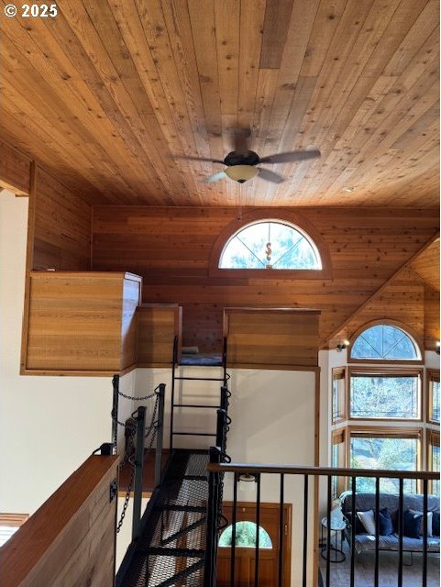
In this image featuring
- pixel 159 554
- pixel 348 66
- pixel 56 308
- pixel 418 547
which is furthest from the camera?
pixel 418 547

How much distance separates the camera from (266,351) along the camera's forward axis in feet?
15.5

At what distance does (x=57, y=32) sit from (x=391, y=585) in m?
8.49

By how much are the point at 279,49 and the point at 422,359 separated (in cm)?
839

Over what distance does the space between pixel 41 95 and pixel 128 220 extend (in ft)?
11.1

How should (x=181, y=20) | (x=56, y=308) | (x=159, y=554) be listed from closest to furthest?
(x=181, y=20) → (x=159, y=554) → (x=56, y=308)

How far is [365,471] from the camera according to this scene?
6.56ft

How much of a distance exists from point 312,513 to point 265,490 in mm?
813

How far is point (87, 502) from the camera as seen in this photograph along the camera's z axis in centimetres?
147

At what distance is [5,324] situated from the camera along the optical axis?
426 cm

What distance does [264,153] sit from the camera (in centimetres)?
384

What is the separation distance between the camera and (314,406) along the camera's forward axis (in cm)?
468

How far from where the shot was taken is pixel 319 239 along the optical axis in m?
6.18

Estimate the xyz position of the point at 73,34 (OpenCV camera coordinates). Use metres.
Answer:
(-0.84, -1.48, 2.23)

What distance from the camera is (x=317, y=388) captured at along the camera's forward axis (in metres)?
4.66

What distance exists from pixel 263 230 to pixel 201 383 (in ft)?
9.21

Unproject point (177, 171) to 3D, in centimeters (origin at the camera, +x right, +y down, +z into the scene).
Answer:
(-51, -142, 456)

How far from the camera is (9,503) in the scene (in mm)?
4148

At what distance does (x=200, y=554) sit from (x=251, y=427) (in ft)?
6.04

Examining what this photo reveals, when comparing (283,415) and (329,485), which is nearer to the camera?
(329,485)

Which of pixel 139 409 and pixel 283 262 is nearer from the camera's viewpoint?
pixel 139 409

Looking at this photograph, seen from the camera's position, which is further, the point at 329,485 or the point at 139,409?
the point at 139,409

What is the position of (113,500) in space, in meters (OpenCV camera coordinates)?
(-0.52, 1.01, 1.89)
